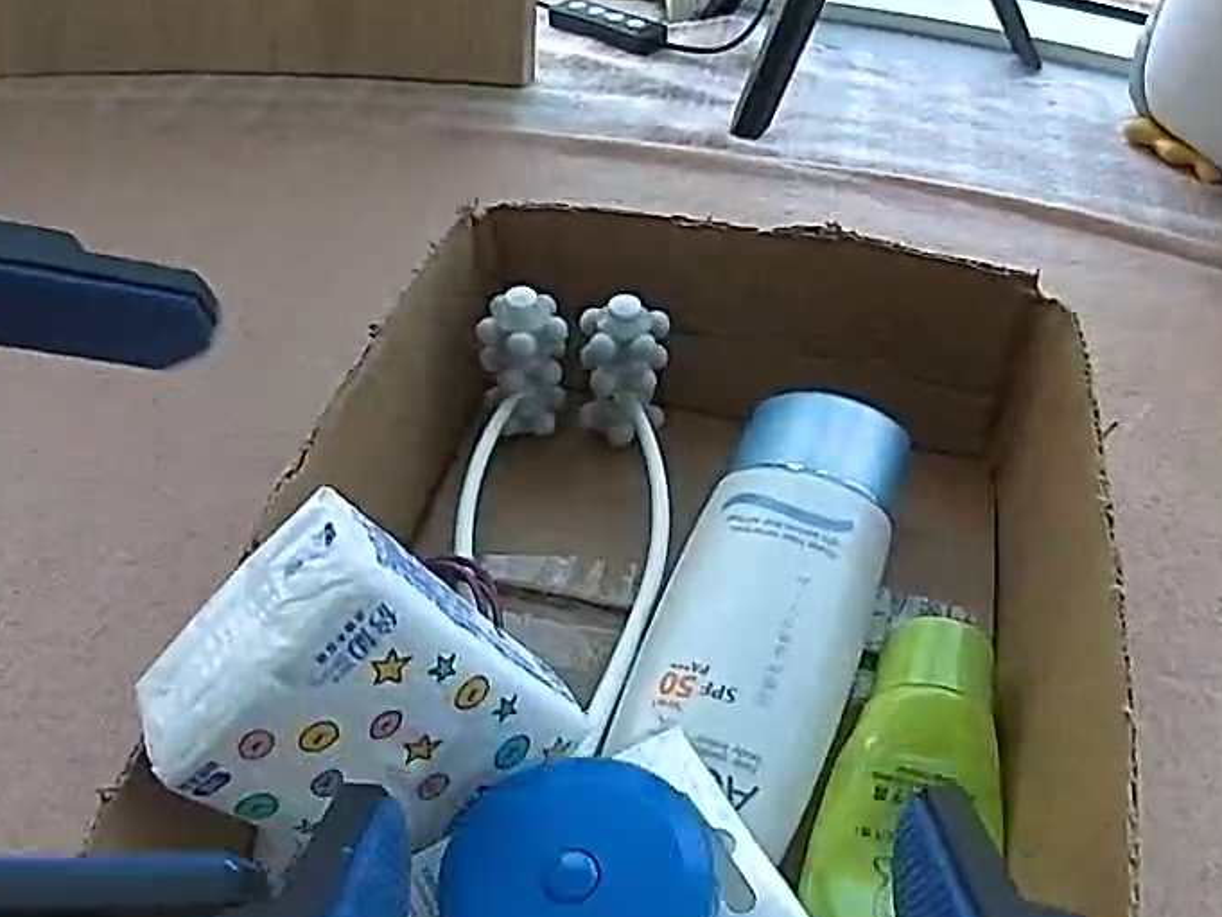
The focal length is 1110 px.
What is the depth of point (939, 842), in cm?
10.8
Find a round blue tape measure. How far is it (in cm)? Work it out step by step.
Location: (575, 869)
Edge pixels: (440, 913), (714, 867)
Size in pixels = sqrt((714 - 440)^2 + (913 - 867)^2) = 278 px
Real size ≈ 4.9 cm
Depth = focal length * real size / size in pixels = 1110 * 4.9 / 278 = 19.6 cm
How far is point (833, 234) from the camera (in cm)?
28.8
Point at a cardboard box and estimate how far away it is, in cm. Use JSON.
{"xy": [964, 352], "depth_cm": 29.9}
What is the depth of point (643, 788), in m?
0.197
